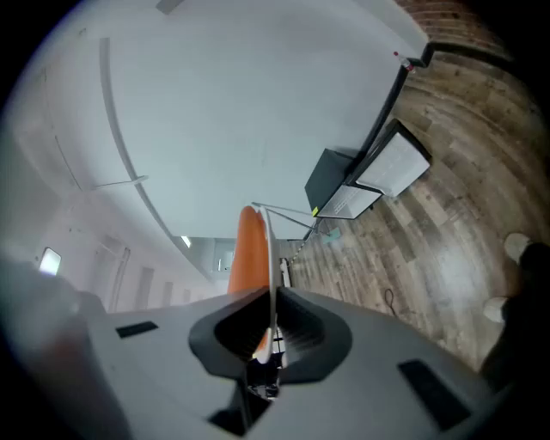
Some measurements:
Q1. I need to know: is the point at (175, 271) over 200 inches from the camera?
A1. No.

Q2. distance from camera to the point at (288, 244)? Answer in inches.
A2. 115.6

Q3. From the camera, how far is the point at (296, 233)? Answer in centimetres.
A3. 183.6

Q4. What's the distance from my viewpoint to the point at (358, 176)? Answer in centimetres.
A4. 56.4

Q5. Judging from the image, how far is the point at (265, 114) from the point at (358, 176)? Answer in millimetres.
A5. 653

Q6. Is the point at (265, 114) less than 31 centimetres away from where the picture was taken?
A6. No.

